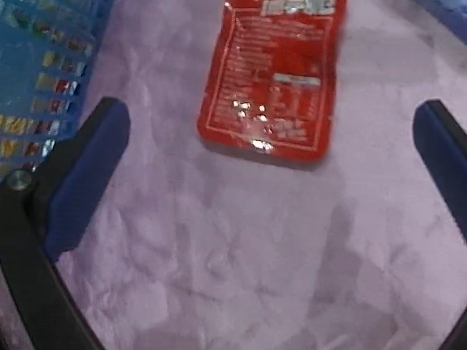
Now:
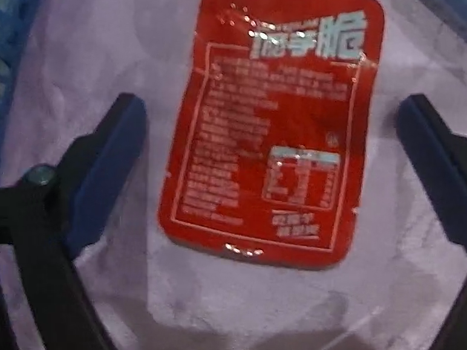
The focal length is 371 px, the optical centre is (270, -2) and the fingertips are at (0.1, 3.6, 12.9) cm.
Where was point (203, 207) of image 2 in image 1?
[228, 117]
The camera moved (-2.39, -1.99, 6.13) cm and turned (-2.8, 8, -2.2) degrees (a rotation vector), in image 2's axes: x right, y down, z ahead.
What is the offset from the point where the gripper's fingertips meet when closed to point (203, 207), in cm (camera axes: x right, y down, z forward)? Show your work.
Match in image 1: (228, 117)
Lens distortion: too large to triangulate
Estimated depth ≈ 10.2 cm
Right of the camera ≈ -2.1 cm
Down from the camera ≈ 6.6 cm
From the fingertips = (right, down, depth) − fingertips = (-2.1, 6.6, 10.2) − (0.1, 3.6, 12.9) = (-2.2, 3.0, -2.7) cm
Between the fingers? no
